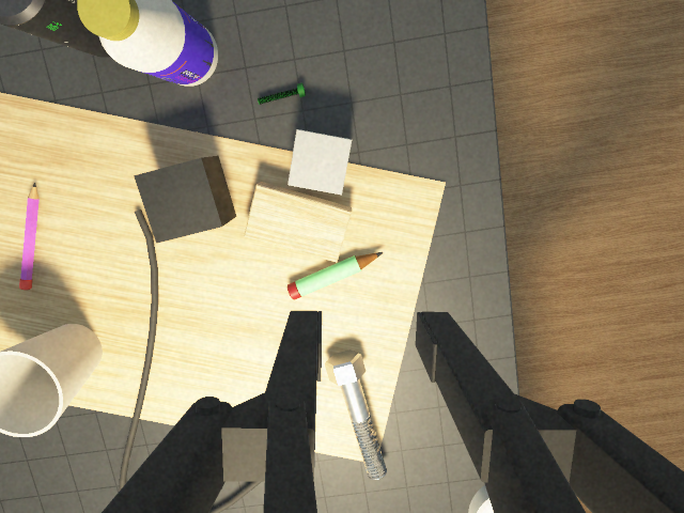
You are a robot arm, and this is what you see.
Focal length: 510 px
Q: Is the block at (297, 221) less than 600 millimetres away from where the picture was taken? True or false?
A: true
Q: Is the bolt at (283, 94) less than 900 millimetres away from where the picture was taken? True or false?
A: true
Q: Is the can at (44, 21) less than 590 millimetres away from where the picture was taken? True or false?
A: true
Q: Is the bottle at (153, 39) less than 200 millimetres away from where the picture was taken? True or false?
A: false
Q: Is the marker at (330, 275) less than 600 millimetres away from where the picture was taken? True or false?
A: true
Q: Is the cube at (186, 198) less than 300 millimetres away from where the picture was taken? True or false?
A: false
